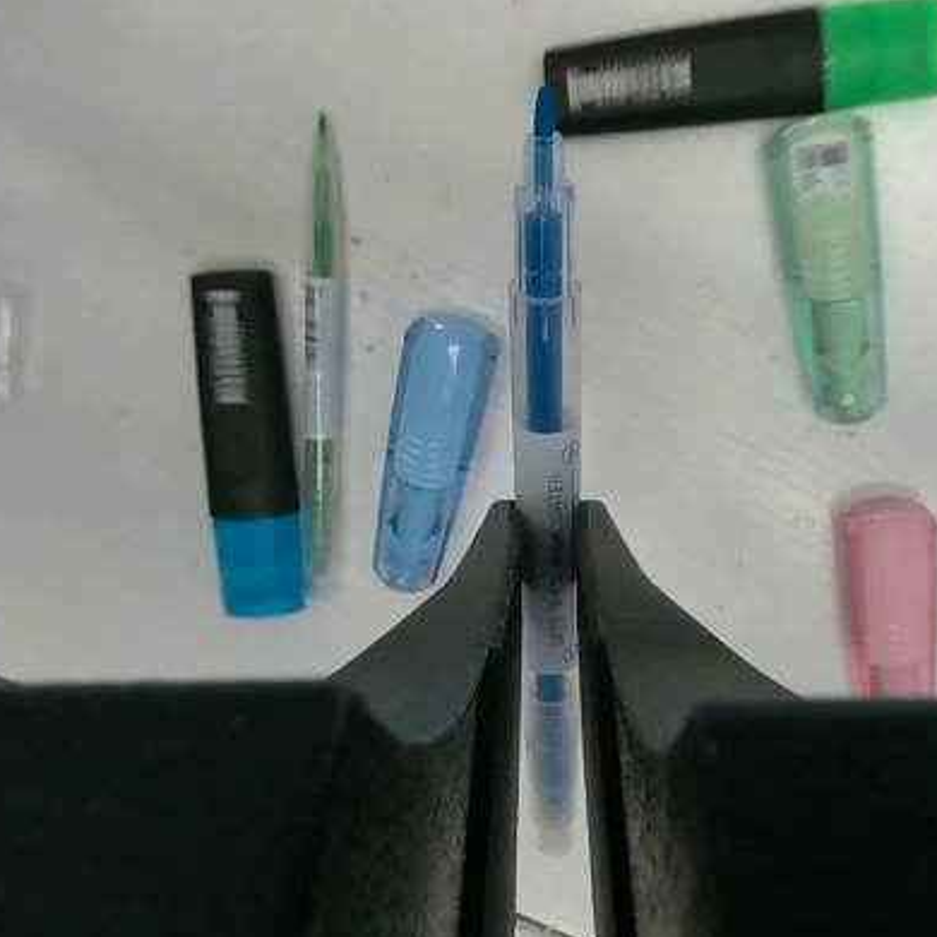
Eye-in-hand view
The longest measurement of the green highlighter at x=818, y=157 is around 8.4 cm.
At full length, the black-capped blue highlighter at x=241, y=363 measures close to 10.4 cm.
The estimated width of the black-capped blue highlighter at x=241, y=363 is 2.5 cm.
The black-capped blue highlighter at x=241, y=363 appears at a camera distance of 27.1 cm.
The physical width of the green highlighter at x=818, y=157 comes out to 2.5 cm.
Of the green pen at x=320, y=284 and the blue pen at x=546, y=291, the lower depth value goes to the blue pen.
